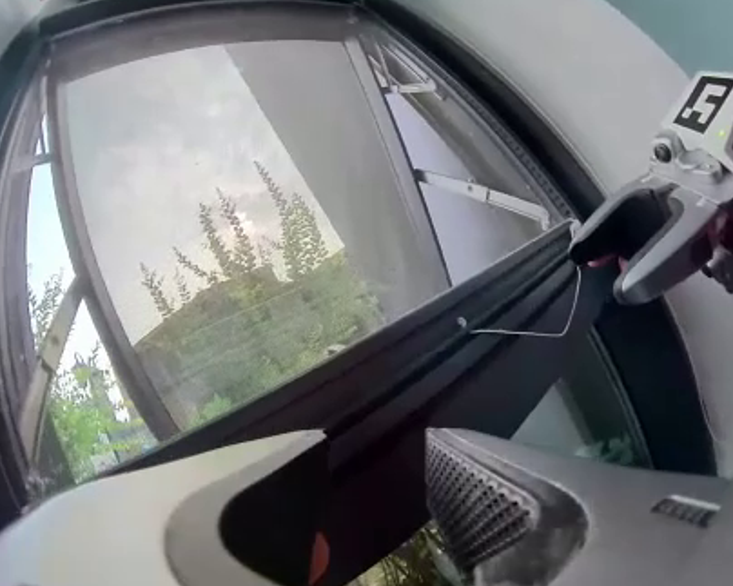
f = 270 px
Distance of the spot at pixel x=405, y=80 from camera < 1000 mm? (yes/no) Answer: yes
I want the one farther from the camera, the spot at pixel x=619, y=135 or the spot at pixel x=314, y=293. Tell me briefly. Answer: The spot at pixel x=314, y=293, by depth.
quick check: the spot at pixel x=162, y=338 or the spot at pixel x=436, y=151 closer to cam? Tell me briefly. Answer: Should be the spot at pixel x=162, y=338.
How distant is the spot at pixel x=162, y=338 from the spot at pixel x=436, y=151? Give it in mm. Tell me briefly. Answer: Best guess: 647 mm.
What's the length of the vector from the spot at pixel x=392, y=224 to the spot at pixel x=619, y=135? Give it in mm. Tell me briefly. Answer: Around 486 mm, point to point.
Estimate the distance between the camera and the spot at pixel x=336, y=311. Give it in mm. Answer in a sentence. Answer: It's roughly 567 mm from the lens.
